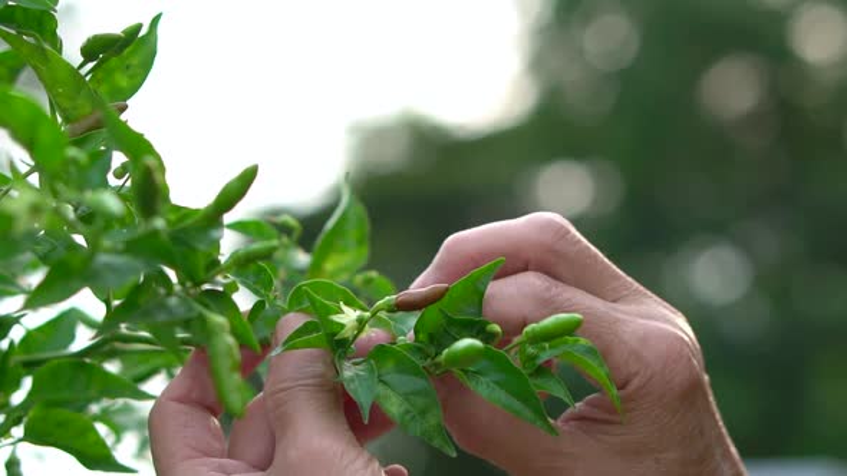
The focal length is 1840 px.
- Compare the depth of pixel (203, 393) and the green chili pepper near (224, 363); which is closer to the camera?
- The green chili pepper near (224, 363)
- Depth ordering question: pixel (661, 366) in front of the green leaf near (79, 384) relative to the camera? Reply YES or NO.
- NO
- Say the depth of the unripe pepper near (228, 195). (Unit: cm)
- 63.7 cm
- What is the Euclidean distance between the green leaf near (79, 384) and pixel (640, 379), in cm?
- 28.5 cm
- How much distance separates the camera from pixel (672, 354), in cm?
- 87.5 cm
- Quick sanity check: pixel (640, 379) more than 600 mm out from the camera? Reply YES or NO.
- YES
